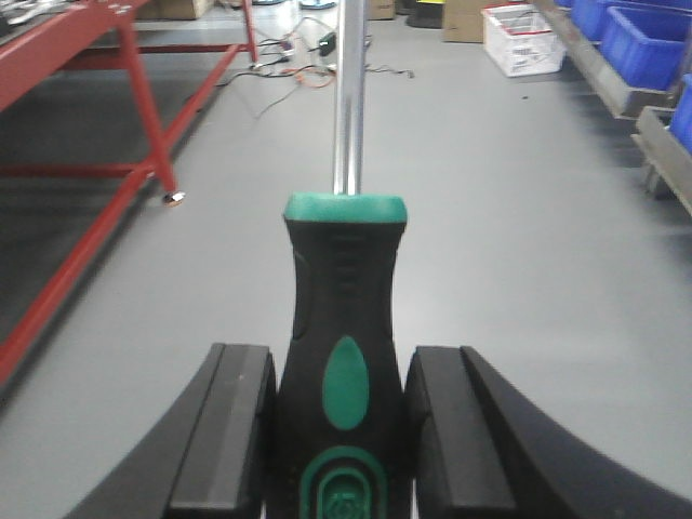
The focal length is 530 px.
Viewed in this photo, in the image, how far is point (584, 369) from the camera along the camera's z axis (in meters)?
1.375

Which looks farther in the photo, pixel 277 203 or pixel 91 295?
pixel 277 203

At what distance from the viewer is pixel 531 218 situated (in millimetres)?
1879

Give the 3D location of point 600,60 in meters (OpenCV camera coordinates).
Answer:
(0.949, -0.676, 2.004)

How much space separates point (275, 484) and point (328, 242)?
47 millimetres

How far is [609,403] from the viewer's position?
1294mm

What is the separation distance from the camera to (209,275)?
1.744 m

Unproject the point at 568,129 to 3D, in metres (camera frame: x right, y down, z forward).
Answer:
(0.981, -0.496, 2.367)

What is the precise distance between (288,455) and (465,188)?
2025 millimetres

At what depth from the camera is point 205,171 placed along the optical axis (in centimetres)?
227.1

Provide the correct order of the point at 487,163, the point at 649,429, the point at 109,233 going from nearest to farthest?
the point at 649,429 → the point at 109,233 → the point at 487,163

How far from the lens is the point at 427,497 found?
0.085 metres

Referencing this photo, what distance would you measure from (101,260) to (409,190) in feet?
3.715

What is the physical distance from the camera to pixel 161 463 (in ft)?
0.251

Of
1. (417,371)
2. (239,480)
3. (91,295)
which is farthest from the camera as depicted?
(91,295)

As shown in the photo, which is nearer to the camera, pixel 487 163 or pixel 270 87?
pixel 487 163

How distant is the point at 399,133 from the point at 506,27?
1.098 m

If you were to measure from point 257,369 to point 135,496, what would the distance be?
1.37 inches

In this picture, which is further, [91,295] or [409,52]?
[409,52]

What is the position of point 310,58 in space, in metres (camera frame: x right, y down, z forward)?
(-0.204, -1.103, 3.234)

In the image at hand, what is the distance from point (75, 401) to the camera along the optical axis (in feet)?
4.554

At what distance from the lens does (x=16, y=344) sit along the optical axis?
4.497 ft

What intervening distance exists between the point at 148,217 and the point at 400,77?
5.296 ft
